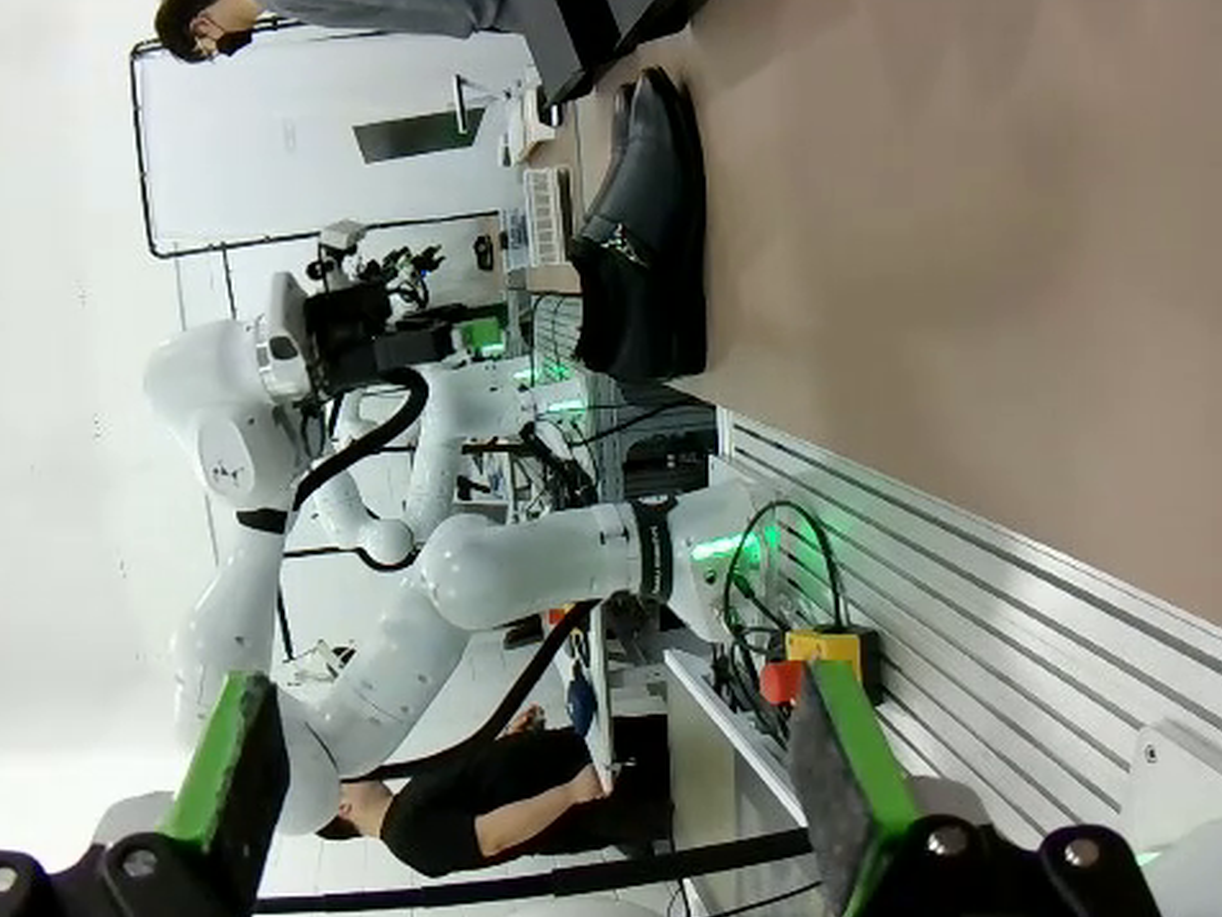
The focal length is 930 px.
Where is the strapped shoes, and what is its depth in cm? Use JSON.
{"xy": [645, 235], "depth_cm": 75.4}
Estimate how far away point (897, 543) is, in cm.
74.7
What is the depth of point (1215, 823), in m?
0.334
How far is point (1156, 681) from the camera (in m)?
0.418
